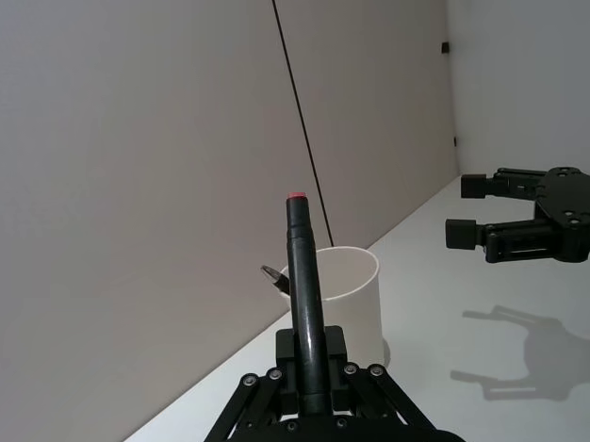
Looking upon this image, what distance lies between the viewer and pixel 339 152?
52.3 centimetres

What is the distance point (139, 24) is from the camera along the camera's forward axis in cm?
32.7

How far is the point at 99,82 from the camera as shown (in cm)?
30.8

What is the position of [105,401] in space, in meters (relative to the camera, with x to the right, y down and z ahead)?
(-0.170, 0.162, 0.332)

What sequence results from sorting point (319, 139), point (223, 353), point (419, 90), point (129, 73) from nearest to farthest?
point (129, 73) < point (223, 353) < point (319, 139) < point (419, 90)

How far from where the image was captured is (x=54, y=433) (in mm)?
305

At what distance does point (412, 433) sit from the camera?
11.1 centimetres

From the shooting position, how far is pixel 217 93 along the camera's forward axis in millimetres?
386

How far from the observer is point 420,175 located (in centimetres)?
67.5

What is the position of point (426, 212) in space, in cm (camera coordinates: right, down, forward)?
(23.2, -1.5, 65.3)

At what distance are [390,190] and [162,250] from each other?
1.288ft

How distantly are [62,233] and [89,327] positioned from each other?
0.085 metres

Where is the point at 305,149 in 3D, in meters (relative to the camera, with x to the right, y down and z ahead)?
(0.014, -0.092, 0.478)

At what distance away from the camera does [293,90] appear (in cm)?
45.9

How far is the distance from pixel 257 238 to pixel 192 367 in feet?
0.507

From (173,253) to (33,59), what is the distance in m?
0.194

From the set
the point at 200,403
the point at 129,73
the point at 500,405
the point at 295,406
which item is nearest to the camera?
the point at 295,406

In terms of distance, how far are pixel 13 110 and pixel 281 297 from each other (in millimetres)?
327

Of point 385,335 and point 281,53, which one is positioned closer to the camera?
point 385,335

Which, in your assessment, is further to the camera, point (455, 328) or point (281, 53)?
point (281, 53)

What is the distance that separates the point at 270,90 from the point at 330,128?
0.110 m

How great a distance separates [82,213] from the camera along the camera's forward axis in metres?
0.308

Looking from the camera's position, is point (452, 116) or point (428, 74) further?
point (452, 116)
